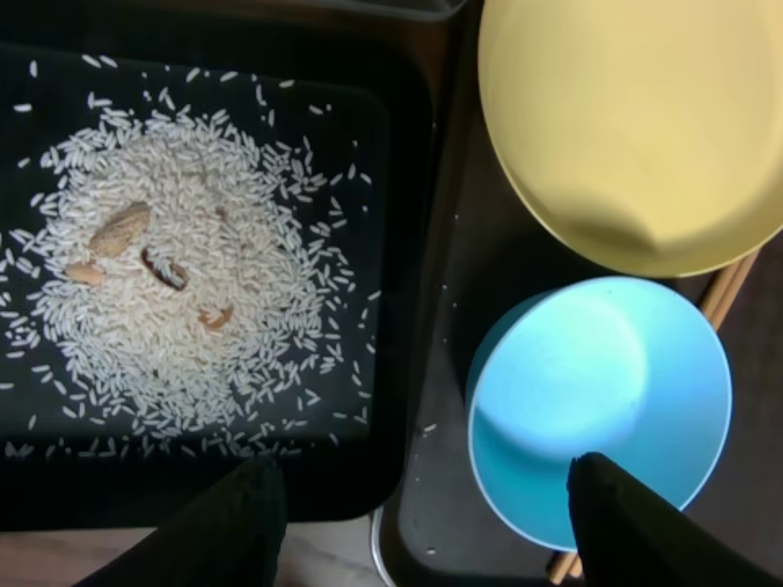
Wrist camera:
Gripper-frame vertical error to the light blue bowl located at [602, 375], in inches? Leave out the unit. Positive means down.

3.3

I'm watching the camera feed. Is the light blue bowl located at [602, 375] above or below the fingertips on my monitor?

above

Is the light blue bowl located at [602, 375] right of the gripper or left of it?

right

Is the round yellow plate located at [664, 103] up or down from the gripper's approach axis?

up

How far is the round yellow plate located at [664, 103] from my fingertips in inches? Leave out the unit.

9.2

